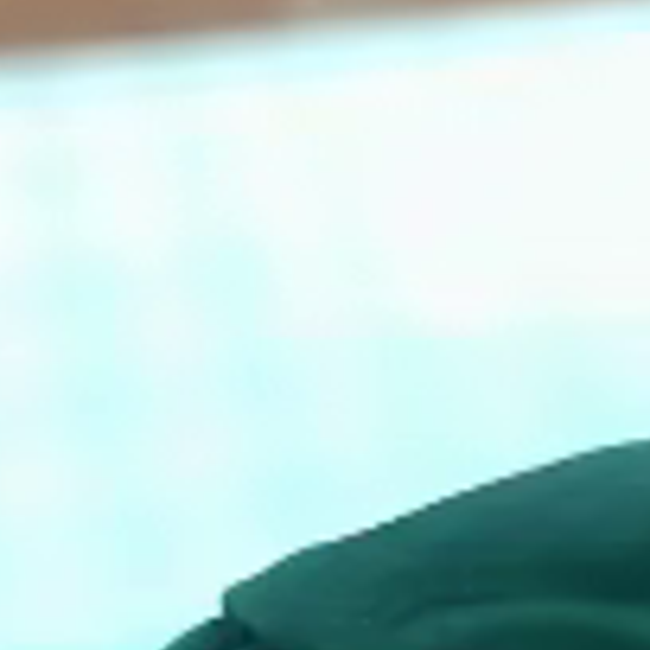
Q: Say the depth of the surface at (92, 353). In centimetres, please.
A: Maybe 75.8 centimeters.
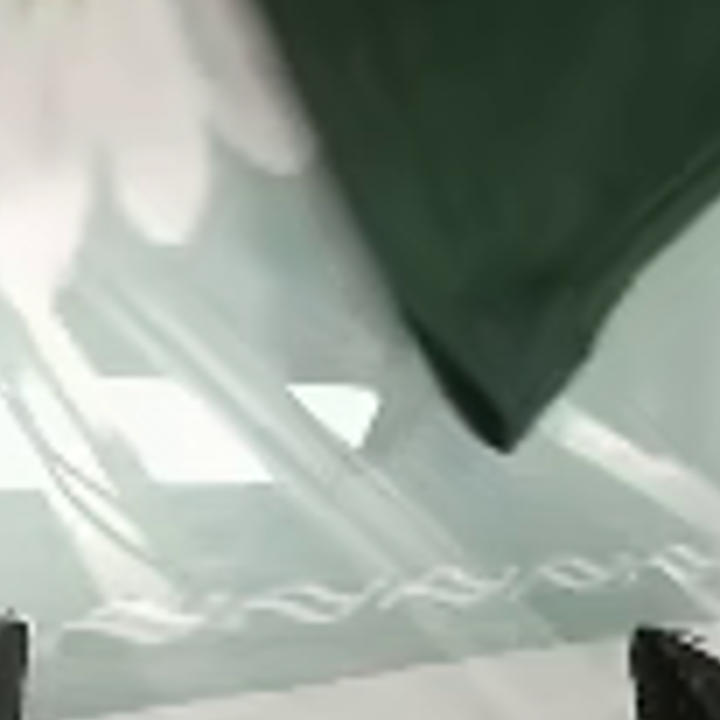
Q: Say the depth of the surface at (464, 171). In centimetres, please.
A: Maybe 25.1 centimeters.
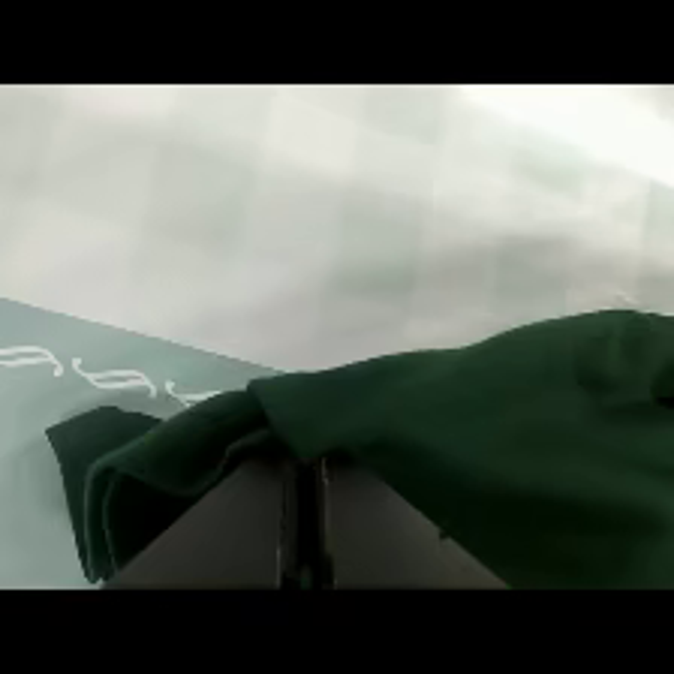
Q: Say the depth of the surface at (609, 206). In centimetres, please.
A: Maybe 35.5 centimeters.
